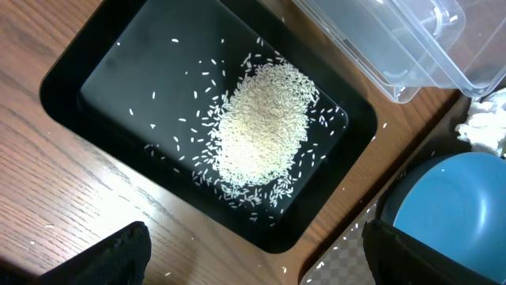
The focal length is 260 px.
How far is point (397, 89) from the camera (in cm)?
31.0
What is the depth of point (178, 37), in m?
0.25
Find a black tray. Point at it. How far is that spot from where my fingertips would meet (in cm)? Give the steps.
Where the fingertips would meet: at (252, 234), depth ≈ 9.5 cm
Black tray: at (122, 62), depth ≈ 24.4 cm
Ahead = object depth - fingertip depth = 24.4 - 9.5 = 14.9 cm
Right of the fingertips ≈ -12.6 cm
Down from the fingertips ≈ -11.1 cm
Straight-line distance = sqrt(ahead^2 + right^2 + down^2) = sqrt(14.9^2 + (-12.6)^2 + (-11.1)^2) = 22.4 cm
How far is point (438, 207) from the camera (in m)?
0.34
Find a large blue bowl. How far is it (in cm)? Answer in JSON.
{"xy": [451, 214], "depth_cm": 34.9}
